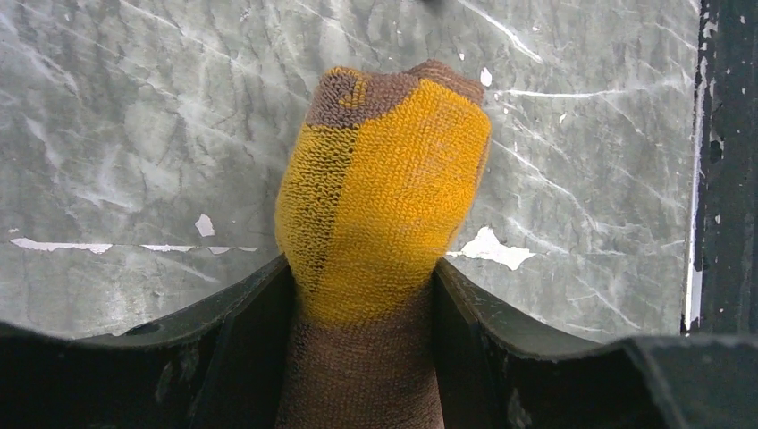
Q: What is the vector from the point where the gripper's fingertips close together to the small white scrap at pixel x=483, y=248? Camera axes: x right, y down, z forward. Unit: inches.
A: (2.2, -0.1, 1.4)
